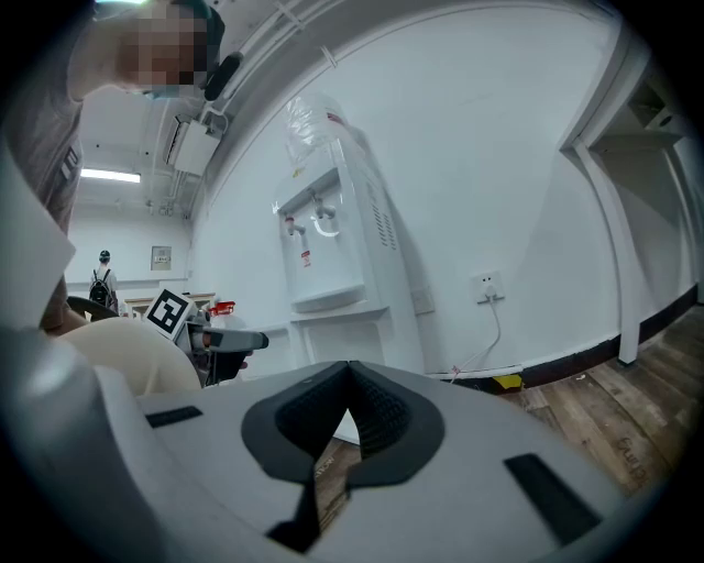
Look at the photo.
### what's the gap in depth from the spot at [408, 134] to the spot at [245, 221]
About 684 millimetres.

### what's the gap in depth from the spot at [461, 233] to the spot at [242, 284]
About 773 millimetres.

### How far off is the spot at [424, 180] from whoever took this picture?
About 518 millimetres.

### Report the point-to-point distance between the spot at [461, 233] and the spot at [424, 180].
About 234 millimetres.

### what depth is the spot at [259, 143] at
About 1199 millimetres.

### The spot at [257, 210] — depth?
About 1104 millimetres.

